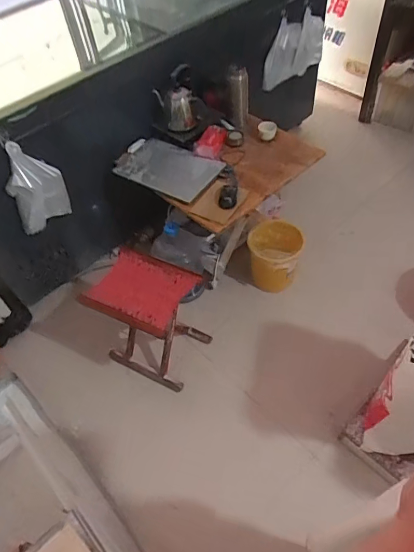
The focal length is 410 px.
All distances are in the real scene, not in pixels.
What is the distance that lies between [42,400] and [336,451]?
116.6cm

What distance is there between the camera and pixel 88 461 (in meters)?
1.409

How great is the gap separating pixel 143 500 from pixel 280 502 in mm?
456

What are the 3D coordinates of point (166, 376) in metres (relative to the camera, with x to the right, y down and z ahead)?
(-0.167, 0.419, 1.712)

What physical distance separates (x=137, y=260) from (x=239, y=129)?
77.1 cm

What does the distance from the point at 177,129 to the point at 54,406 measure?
1245 millimetres

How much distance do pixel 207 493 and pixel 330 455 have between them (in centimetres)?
44.8

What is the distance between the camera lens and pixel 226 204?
1.561 metres

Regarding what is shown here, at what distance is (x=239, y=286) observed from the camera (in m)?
2.075

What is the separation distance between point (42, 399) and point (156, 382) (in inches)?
18.55

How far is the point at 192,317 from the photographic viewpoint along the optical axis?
1.874m

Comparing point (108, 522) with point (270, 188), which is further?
point (270, 188)

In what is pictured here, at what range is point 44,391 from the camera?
171.2 cm

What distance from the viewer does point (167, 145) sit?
1.696 m

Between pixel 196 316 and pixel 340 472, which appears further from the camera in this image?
pixel 196 316

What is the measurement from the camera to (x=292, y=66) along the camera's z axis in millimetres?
2336

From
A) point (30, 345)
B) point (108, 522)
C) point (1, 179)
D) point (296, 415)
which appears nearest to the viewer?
point (108, 522)

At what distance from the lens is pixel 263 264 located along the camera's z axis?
185.8 cm

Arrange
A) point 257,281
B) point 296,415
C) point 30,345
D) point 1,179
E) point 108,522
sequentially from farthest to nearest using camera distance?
point 257,281, point 30,345, point 296,415, point 1,179, point 108,522

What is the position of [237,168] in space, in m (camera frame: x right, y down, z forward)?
(0.125, -0.433, 1.693)

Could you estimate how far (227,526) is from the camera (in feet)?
4.335

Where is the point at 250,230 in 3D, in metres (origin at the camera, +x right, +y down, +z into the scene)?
(0.204, -0.214, 1.954)

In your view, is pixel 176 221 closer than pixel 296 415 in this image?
No
